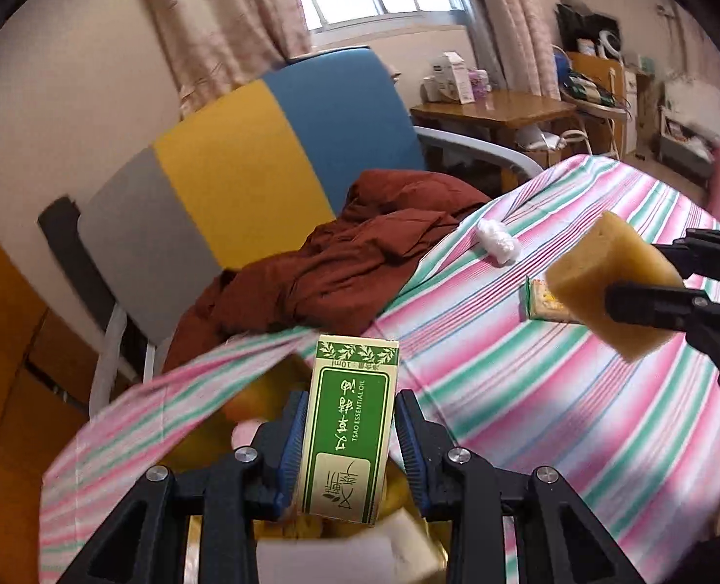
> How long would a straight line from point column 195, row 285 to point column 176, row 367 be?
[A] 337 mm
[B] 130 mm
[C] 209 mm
A
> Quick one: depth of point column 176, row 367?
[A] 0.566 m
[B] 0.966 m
A
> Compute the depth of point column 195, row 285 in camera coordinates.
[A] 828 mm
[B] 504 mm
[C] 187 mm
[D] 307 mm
A
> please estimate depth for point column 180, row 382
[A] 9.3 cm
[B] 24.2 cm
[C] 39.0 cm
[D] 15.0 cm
C
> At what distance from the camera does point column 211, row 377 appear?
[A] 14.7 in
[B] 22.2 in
A
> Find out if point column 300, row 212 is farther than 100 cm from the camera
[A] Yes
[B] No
B
